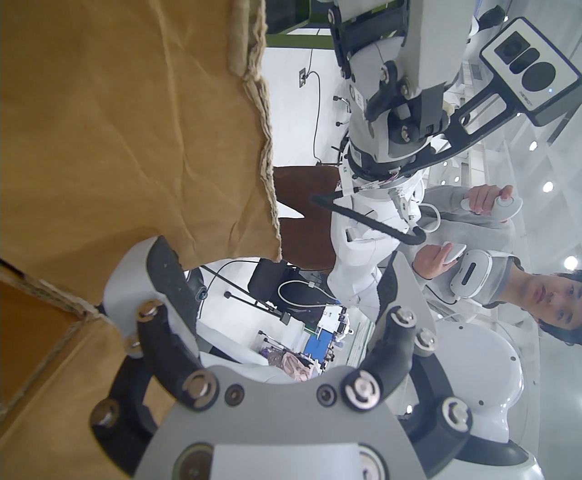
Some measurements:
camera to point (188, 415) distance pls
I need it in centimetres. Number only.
5.5
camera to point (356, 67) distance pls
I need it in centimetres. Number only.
13.8
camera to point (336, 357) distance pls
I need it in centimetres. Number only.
422.6
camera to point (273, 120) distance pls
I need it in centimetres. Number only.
159.4
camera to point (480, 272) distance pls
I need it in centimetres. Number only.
60.2
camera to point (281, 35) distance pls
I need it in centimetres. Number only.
54.1
